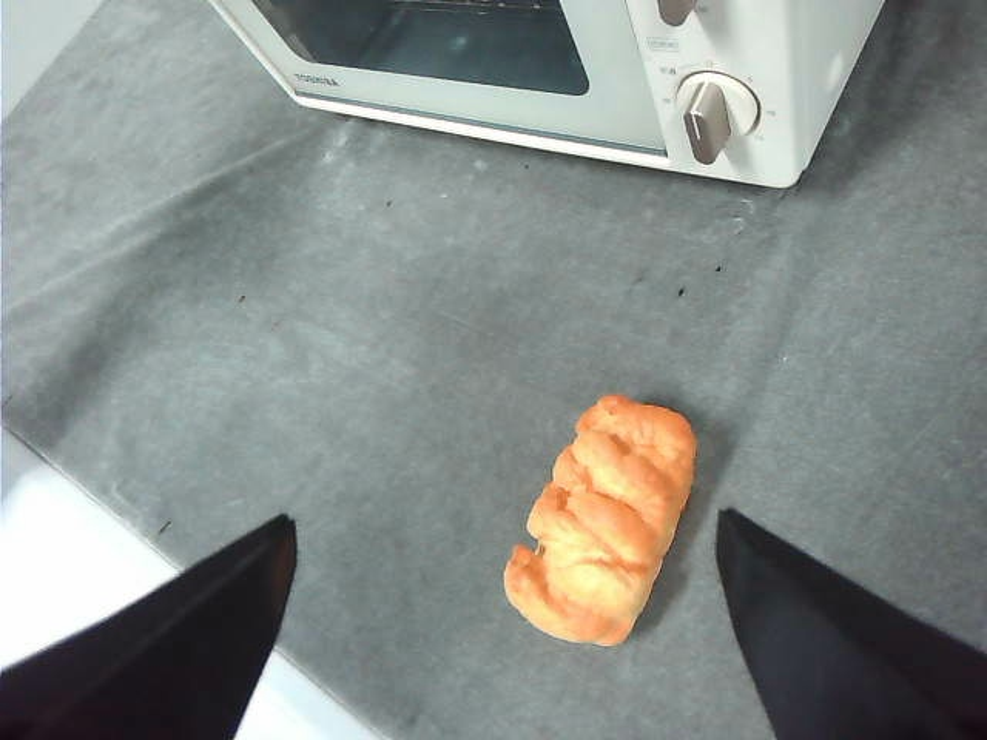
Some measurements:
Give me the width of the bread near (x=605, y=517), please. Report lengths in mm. 56
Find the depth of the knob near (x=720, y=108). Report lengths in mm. 290
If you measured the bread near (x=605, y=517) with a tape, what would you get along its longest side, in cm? 10.3
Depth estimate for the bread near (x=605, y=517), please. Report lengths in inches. 11.2
